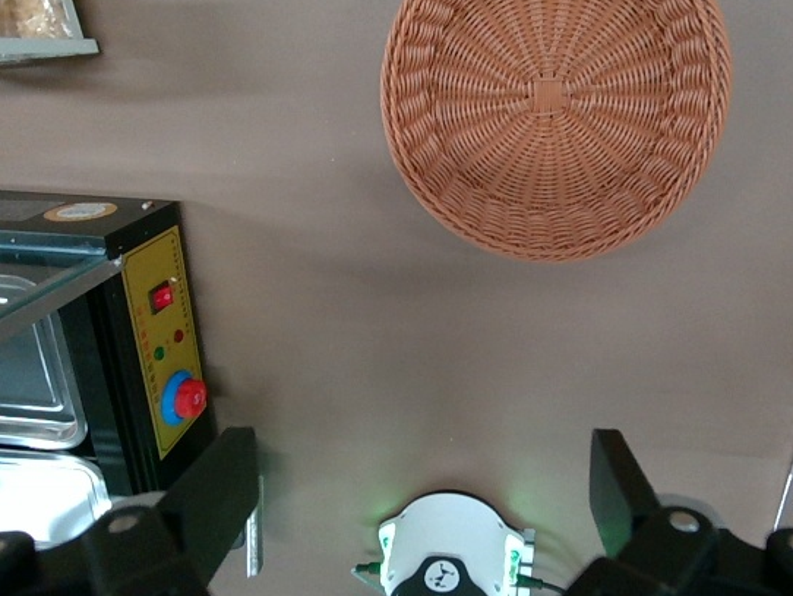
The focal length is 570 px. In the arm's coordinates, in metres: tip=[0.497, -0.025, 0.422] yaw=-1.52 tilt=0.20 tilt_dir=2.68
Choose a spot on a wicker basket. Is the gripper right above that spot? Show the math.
Wicker basket: at (556, 68)
Where the gripper would land: (497, 167)
Error right in the image ≈ 0.054 m
Error up in the image ≈ 0.091 m
Image right, in the arm's axes = (cos(yaw), sin(yaw)) = (cos(-1.52), sin(-1.52)) = (0.051, -0.999)
Image up, in the arm's axes = (-sin(yaw), cos(yaw)) = (0.999, 0.051)
Move = error right · image right + error up · image up = 0.054 · (0.051, -0.999) + 0.091 · (0.999, 0.051) = (0.094, -0.049) m
New position = tip + move = (0.497, -0.025) + (0.094, -0.049) = (0.591, -0.074) m
Distance to move = √(0.094² + (-0.049)²) = 0.106 m
Lined up (within 0.02 m)? 0.106 ≥ 0.02, so no
